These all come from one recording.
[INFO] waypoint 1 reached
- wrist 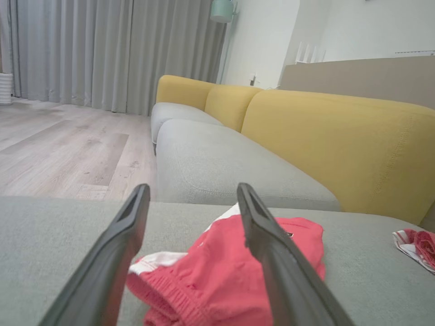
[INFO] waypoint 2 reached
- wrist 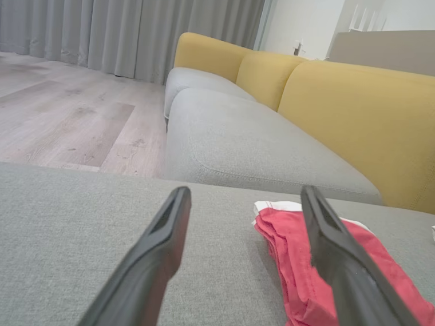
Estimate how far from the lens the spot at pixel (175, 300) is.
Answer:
Close to 8.6 in.
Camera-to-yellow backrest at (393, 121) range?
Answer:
Roughly 31.5 in from the viewpoint.
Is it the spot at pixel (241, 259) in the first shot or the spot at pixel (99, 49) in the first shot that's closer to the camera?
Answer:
The spot at pixel (241, 259) in the first shot sits closer.
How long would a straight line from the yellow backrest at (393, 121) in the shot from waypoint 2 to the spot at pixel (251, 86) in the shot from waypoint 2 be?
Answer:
roughly 59.8 in
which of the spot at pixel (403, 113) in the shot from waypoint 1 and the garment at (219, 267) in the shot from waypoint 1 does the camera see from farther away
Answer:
The spot at pixel (403, 113) in the shot from waypoint 1 lies farther out.
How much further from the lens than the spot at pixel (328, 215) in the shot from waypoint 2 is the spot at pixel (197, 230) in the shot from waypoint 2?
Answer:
Depth difference is 8.7 in.
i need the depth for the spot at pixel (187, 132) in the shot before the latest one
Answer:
45.3 in, roughly.
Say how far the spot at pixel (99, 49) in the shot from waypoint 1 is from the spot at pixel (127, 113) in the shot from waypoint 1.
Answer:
Roughly 37.2 in in a straight line.
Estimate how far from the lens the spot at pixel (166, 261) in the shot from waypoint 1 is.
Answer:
Estimated at 8.1 in.
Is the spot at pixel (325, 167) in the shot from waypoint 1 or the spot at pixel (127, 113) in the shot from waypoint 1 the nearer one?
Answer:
The spot at pixel (325, 167) in the shot from waypoint 1 is nearer the lens.
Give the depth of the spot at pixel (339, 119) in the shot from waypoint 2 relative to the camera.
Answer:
It's about 41.9 in away.
